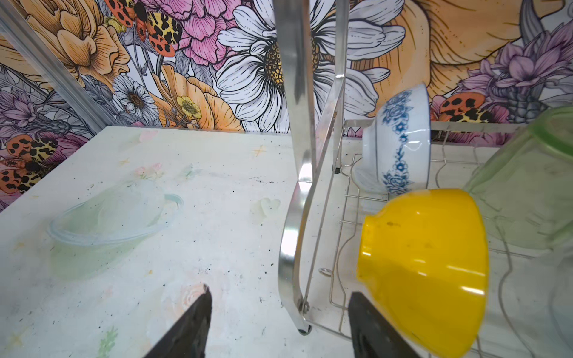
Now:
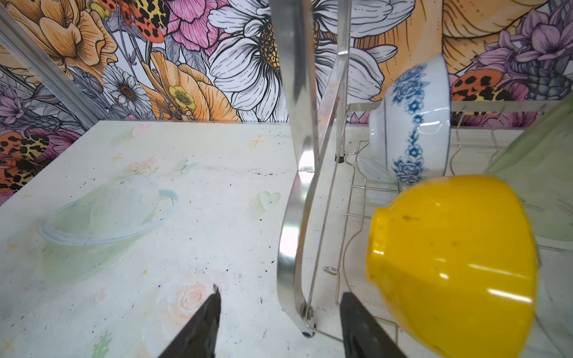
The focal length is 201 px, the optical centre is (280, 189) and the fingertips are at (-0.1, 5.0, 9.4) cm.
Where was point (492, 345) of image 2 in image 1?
[456, 331]
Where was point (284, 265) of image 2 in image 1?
[286, 260]
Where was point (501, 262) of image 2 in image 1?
[463, 262]
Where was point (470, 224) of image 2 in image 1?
[440, 230]
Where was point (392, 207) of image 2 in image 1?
[380, 215]
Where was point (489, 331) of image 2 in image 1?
[454, 318]
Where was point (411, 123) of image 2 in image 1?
[397, 142]
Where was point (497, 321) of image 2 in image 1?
[460, 310]
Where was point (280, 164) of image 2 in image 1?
[281, 173]
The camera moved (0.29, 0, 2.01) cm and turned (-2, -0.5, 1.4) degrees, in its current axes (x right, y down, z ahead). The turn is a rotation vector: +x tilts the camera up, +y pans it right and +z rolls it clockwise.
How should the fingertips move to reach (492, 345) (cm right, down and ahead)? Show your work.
In image 1: (456, 331)
Lens distortion: small
Without the rotation = (456, 331) rotated by (2, 0.5, -1.4) degrees = (458, 318)
Parallax in x = 458 - 492 = -34 px
Pixels from centre = 458 - 280 = 178 px
Depth = (focal length * move right - pixels from centre * move ahead) / parallax = (201 * 0.29 - 178 * 2.01) / (-34) = (58.29 - 357.78) / (-34) = -299.49 / (-34) = 8.8 cm
Right of the camera: about 9.4 cm
Down from the camera: about 6.4 cm
From the fingertips = (right, down, depth) - fingertips = (9.4, 6.4, 8.8) - (-0.1, 5.0, 9.4) = (9.5, 1.4, -0.6) cm
Between the fingers? no
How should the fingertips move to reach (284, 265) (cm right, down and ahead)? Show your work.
In image 1: (286, 260)
Lens distortion: small, but non-square pixels can throw off triangulation
Estimated depth: about 11.0 cm
Right of the camera: about 0.2 cm
Down from the camera: about 3.9 cm
From the fingertips = (right, down, depth) - fingertips = (0.2, 3.9, 11.0) - (-0.1, 5.0, 9.4) = (0.3, -1.1, 1.6) cm
Between the fingers? no
